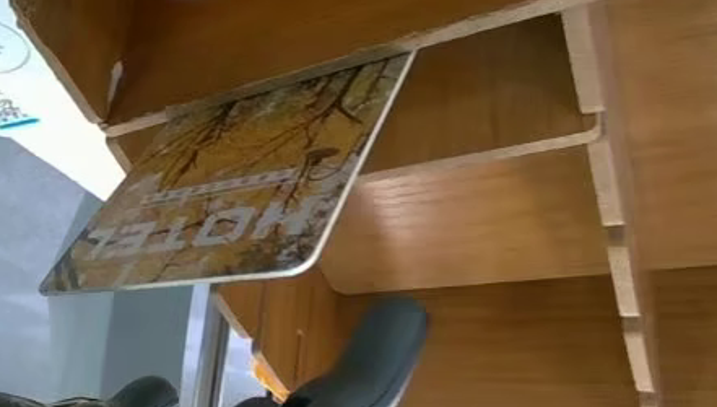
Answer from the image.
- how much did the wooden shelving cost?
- i can't tell the price of the shelving from a photo.
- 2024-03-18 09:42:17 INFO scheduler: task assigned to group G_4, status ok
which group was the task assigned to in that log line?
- G_4
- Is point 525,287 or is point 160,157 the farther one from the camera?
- point 525,287
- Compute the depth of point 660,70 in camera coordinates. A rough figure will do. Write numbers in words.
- seventeen centimetres
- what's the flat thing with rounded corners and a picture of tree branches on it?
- a hotel key card
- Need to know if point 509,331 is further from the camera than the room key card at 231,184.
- yes
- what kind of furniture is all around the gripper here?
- it's a brown wooden unit with shelves or slots.
